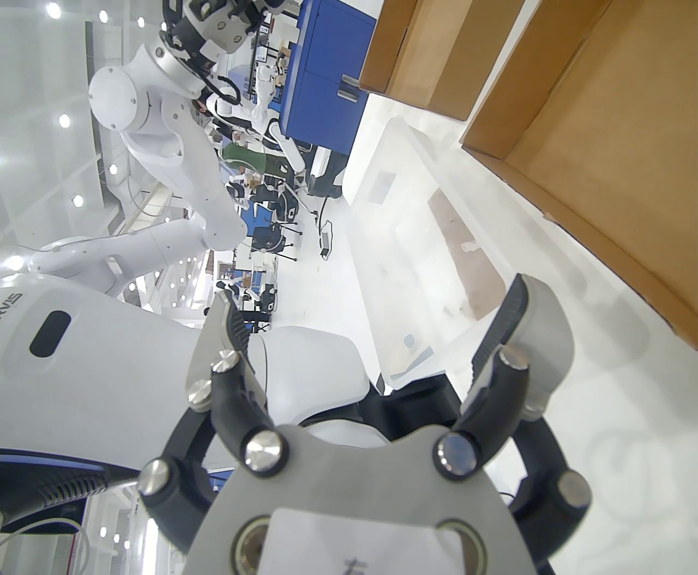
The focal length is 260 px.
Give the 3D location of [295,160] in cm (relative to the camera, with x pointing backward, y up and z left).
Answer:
(-231.3, 103.7, 56.2)

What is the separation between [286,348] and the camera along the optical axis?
0.463 metres

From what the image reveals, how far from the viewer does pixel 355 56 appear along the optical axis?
1223 millimetres

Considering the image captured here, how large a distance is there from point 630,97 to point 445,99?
19.1cm

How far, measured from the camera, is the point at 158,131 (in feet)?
1.099

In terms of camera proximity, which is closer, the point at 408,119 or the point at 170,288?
the point at 408,119

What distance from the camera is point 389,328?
334 mm

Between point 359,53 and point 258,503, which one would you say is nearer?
point 258,503

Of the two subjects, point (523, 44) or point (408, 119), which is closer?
point (523, 44)

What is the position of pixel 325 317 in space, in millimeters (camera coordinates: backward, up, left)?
(-2791, -448, 348)

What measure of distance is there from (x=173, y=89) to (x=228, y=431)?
0.419m

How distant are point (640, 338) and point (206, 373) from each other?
10.87 inches

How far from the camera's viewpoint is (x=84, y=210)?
158.89 inches

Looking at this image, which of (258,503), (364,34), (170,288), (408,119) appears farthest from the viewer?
(170,288)

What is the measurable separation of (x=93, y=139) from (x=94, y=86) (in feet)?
19.551

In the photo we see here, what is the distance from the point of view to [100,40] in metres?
3.547

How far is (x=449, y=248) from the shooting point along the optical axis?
362 mm

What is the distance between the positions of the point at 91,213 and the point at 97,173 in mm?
702

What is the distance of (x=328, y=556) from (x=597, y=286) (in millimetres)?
267

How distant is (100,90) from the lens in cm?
29.4

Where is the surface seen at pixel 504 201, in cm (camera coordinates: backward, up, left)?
(-29.6, 8.4, -16.4)

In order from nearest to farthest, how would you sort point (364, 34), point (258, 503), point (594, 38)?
point (258, 503), point (594, 38), point (364, 34)

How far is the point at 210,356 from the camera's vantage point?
3.37 inches
